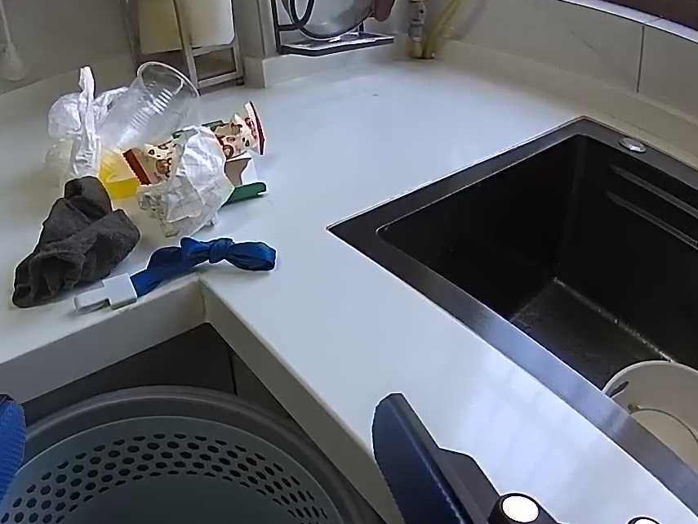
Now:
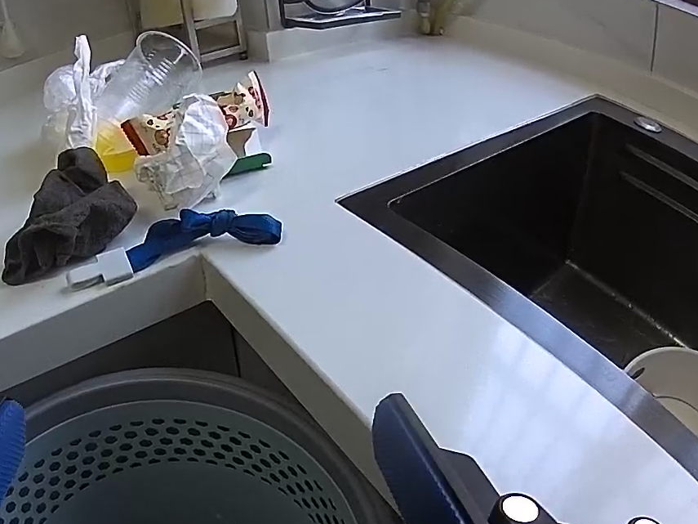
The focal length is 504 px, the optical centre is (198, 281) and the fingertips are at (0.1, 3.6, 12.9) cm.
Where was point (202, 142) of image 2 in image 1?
[202, 173]
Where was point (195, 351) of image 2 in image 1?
[194, 371]
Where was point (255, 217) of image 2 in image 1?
[251, 245]
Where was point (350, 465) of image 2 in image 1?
[341, 477]
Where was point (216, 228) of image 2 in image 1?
[214, 255]
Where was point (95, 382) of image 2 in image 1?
[99, 400]
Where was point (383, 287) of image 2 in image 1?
[371, 311]
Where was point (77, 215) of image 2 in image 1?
[84, 243]
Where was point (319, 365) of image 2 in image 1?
[310, 385]
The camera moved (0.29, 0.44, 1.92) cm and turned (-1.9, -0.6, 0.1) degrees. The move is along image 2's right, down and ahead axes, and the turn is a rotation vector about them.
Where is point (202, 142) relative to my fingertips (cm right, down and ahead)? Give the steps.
In image 1: (202, 173)
Lens distortion: too large to triangulate
Depth ≈ 31.2 cm
Right of the camera ≈ 0.3 cm
Down from the camera ≈ -8.8 cm
Offset = (right, down, depth) - fingertips = (0.3, -8.8, 31.2) - (0.1, 3.6, 12.9) = (0.2, -12.4, 18.3) cm
If I closed now, would that point be between the fingertips? no
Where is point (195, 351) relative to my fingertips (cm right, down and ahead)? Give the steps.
In image 1: (194, 371)
Lens distortion: small
With the camera's turn undone = (194, 371) rotated by (1.9, 0.6, -0.1) degrees = (199, 354)
Disparity in x = 199 - 195 = 4 px, too small to triangulate
Depth ≈ 33.9 cm
Right of the camera = (x - centre x) * depth / focal length = (195 - 198) * 33.9 / 504 = -0.2 cm
Down from the camera = (y - centre y) * depth / focal length = (351 - 281) * 33.9 / 504 = 4.7 cm
Offset = (right, down, depth) - fingertips = (-0.2, 4.7, 33.9) - (0.1, 3.6, 12.9) = (-0.3, 1.1, 21.0) cm
If I closed now, would that point be between the fingertips? no
